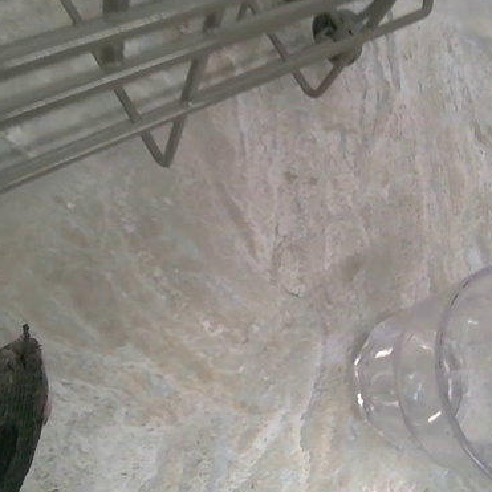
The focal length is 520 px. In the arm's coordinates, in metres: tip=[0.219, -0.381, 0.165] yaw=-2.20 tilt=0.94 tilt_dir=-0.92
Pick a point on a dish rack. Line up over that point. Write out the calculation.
Dish rack: at (303, 9)
Spot straight below the gripper: (169, 390)
Gap right in the picture ~ 0.011 m
Gap up in the picture ~ 0.102 m
Picture right, in the arm's axes = (cos(yaw), sin(yaw)) = (cos(-2.20), sin(-2.20)) = (-0.589, -0.808)
Picture up, in the arm's axes = (-sin(yaw), cos(yaw)) = (0.808, -0.589)
Move = gap right * picture right + gap up * picture up = 0.011 * (-0.589, -0.808) + 0.102 * (0.808, -0.589) = (0.076, -0.069) m
Target = tip + move = (0.219, -0.381) + (0.076, -0.069) = (0.295, -0.450) m
Distance to move = sqrt(0.076**2 + (-0.069)**2) = 0.103 m
Lined up already (within 0.02 m)? 0.103 >= 0.02, so no
